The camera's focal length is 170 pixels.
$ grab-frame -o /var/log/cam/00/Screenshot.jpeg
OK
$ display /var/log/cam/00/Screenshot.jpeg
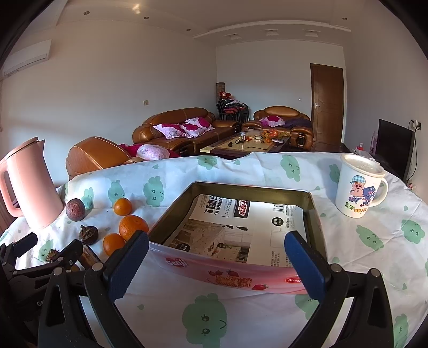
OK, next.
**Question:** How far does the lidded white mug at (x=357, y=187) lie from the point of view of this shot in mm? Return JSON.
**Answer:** {"value_mm": 198}

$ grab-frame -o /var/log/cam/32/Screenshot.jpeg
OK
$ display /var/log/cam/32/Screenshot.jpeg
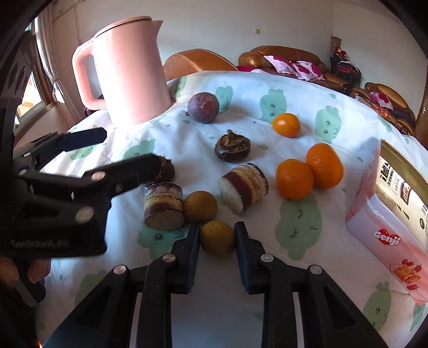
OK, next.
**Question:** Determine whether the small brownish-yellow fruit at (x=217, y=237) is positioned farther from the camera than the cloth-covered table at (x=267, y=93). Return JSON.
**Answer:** {"value": false}

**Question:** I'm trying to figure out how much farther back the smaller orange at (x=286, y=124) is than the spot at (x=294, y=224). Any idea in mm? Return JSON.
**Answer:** {"value_mm": 71}

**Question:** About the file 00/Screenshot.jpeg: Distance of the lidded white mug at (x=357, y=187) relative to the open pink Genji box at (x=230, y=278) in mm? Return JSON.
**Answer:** {"value_mm": 243}

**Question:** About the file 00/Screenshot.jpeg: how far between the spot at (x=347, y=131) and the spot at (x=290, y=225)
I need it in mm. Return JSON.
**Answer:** {"value_mm": 4338}

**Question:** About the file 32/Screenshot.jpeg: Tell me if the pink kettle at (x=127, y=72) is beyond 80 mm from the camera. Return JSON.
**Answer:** {"value": true}

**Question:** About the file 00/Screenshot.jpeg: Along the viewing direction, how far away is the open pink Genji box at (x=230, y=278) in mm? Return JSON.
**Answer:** {"value_mm": 147}

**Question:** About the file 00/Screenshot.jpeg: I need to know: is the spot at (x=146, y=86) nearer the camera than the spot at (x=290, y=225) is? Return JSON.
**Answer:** {"value": false}

